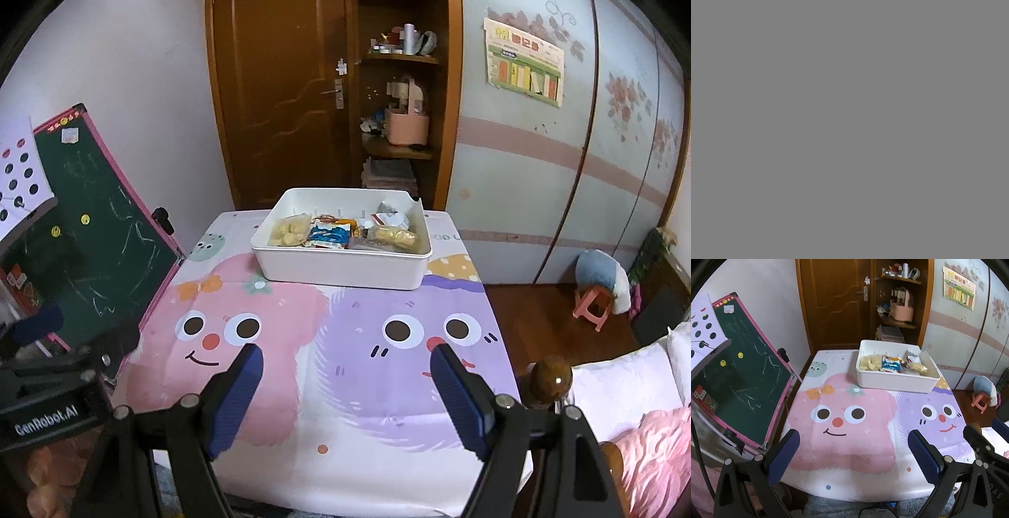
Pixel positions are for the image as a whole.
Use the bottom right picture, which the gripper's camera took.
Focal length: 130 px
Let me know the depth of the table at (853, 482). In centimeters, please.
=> ~25.6 cm
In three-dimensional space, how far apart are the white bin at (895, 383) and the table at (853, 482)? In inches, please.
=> ~13.5 in
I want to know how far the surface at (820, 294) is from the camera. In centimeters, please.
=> ~123.2 cm
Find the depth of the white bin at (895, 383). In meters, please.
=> ~0.434 m
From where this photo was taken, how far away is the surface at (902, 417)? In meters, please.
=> ~0.382 m
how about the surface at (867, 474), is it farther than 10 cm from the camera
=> Yes
